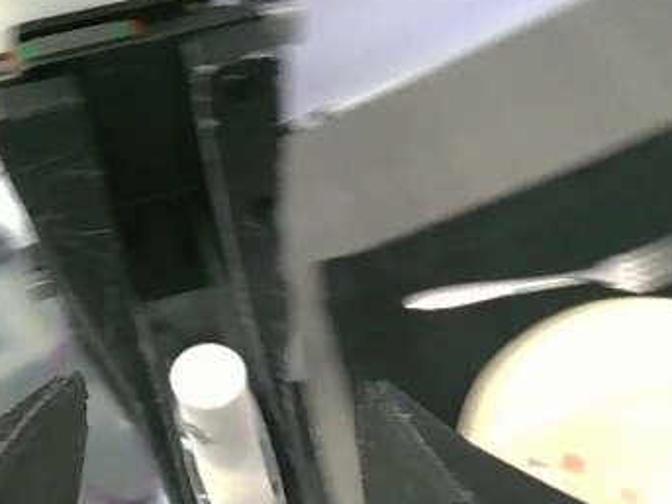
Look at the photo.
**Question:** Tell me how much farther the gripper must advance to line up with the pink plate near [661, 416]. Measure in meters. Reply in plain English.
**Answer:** The pink plate near [661, 416]: 0.156 metres.

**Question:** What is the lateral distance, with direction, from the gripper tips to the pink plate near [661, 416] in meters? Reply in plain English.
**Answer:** About 0.257 metres right, I think.

